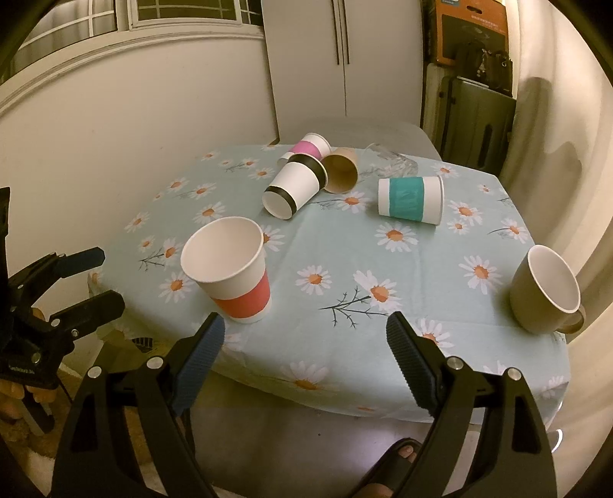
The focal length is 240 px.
Q1. How far apart are point column 371, row 233 and point column 490, row 228 in real space, point to point? [inches] Tell me briefly.
A1. Going straight from point column 371, row 233 to point column 490, row 228 covers 8.6 in.

Q2. Range to point column 346, row 63? [inches] Tell me briefly.
A2. The estimated depth of point column 346, row 63 from the camera is 43.0 in.

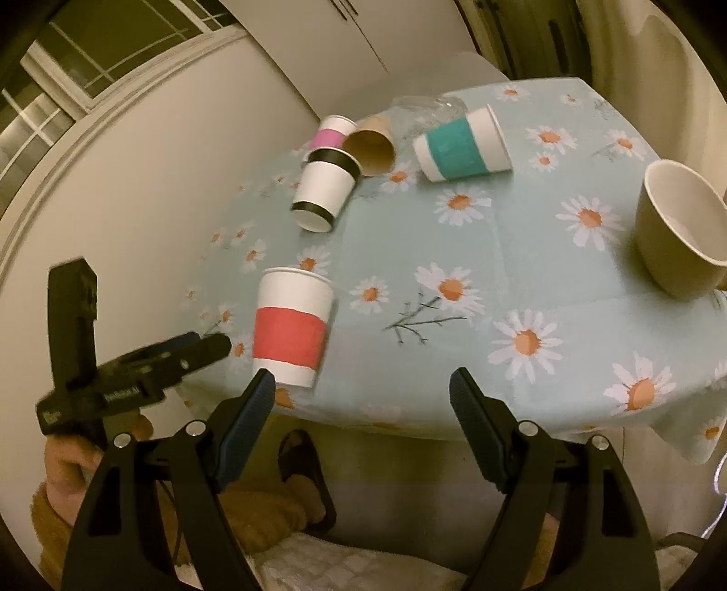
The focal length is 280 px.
Q3. How far apart are point column 511, row 434 and point column 316, row 244 in real space, point to point? [inches] Tell me briefly.
A3. Going straight from point column 511, row 434 to point column 316, row 244 covers 12.0 in.

Q4. Range to point column 405, row 230? [inches] Tell me briefly.
A4. The estimated depth of point column 405, row 230 from the camera is 10.8 in.

